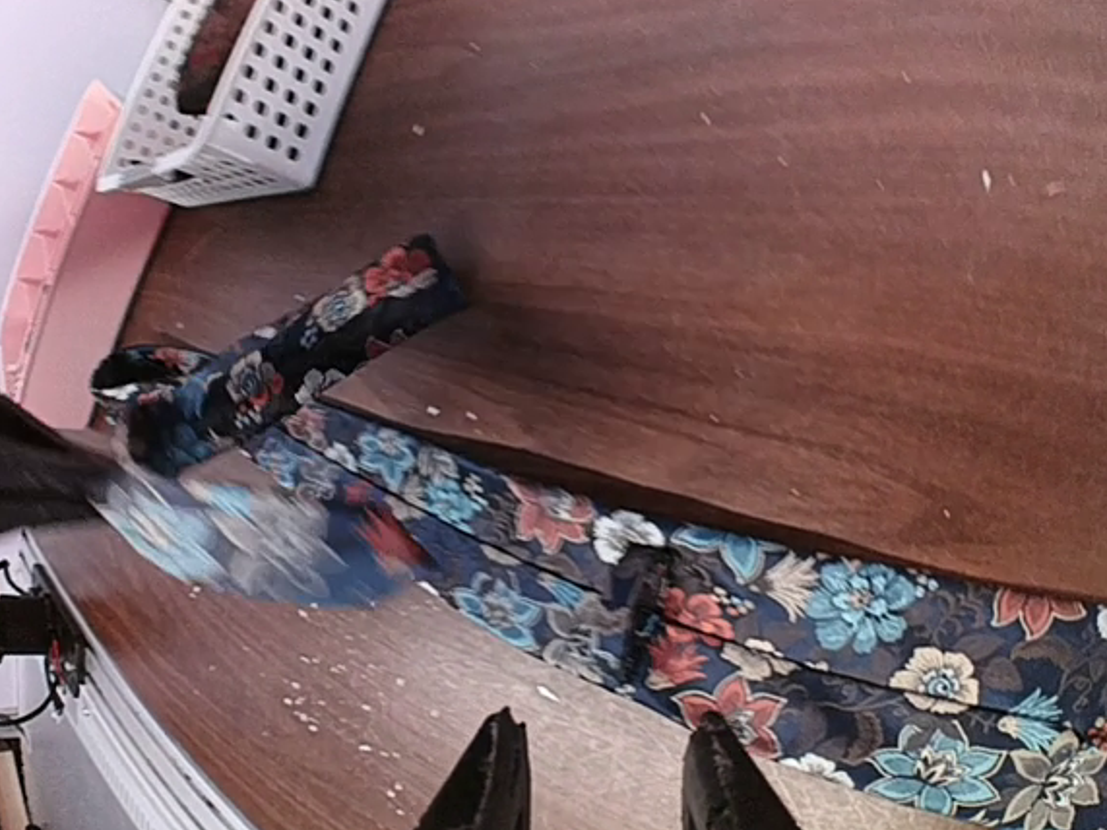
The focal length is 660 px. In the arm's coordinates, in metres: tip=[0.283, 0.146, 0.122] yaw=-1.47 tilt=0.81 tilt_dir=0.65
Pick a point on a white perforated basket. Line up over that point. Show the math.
White perforated basket: pixel (262, 136)
Spot straight below the gripper: (776, 647)
Error right in the picture ≈ -0.237 m
Error up in the picture ≈ 0.247 m
Picture right, in the arm's axes = (cos(yaw), sin(yaw)) = (cos(-1.47), sin(-1.47)) = (0.101, -0.995)
Picture up, in the arm's axes = (-sin(yaw), cos(yaw)) = (0.995, 0.101)
Move = error right * picture right + error up * picture up = -0.237 * (0.101, -0.995) + 0.247 * (0.995, 0.101) = (0.222, 0.261) m
Target = tip + move = (0.283, 0.146) + (0.222, 0.261) = (0.505, 0.407) m
Distance to move = sqrt(0.222^2 + 0.261^2) = 0.343 m
Already lined up (within 0.02 m)? 0.343 >= 0.02, so no
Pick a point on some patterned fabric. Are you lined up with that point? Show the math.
Patterned fabric: pixel (1034, 718)
Spot straight below the gripper: (776, 647)
Error right in the picture ≈ 0.078 m
Error up in the picture ≈ -0.026 m
Picture right, in the arm's axes = (cos(yaw), sin(yaw)) = (cos(-1.47), sin(-1.47)) = (0.101, -0.995)
Picture up, in the arm's axes = (-sin(yaw), cos(yaw)) = (0.995, 0.101)
Move = error right * picture right + error up * picture up = 0.078 * (0.101, -0.995) + (-0.026) * (0.995, 0.101) = (-0.018, -0.080) m
Target = tip + move = (0.283, 0.146) + (-0.018, -0.080) = (0.265, 0.066) m
Distance to move = sqrt((-0.018)^2 + (-0.080)^2) = 0.082 m
Lined up (within 0.02 m)? 0.082 >= 0.02, so no
